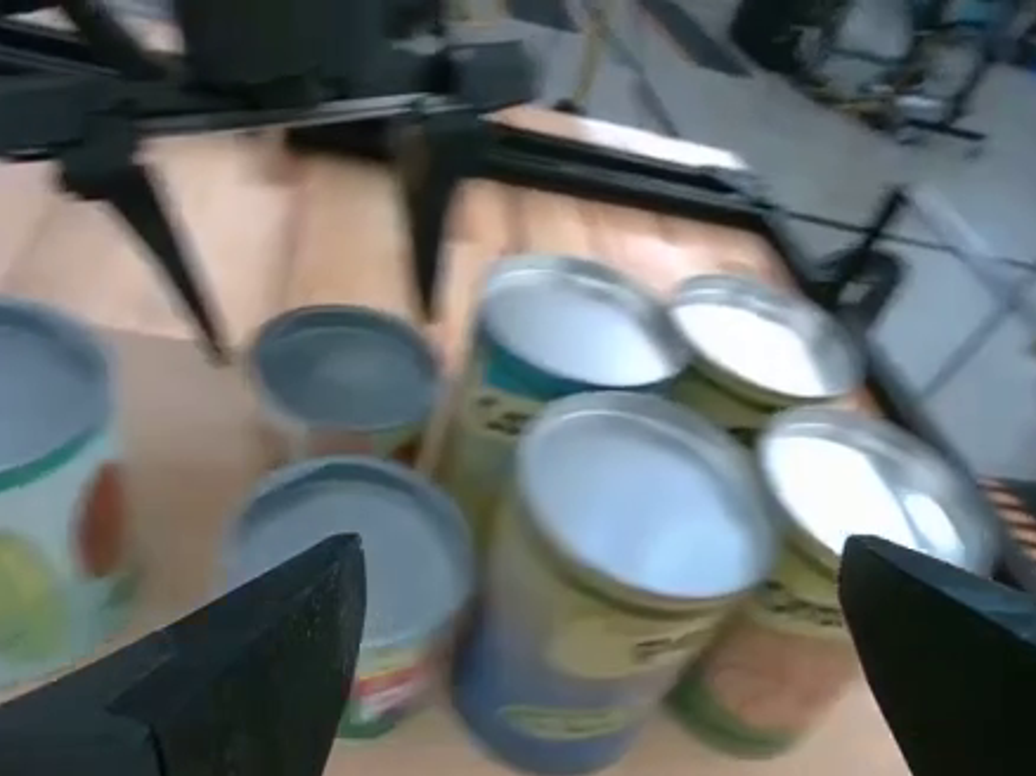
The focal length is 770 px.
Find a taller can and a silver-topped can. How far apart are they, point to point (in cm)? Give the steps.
Taller can: pixel (573, 330), depth ~ 23.8 cm
Silver-topped can: pixel (777, 363), depth ~ 25.7 cm
Gap in the image plane ~ 7.0 cm
Depth gap = 25.7 - 23.8 = 1.9 cm
Total distance = sqrt(gap in the image plane**2 + depth gap**2) = sqrt(7.0**2 + 1.9**2) = 7.3 cm
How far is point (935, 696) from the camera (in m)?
0.086
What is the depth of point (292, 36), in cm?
22.2
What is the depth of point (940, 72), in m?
3.819
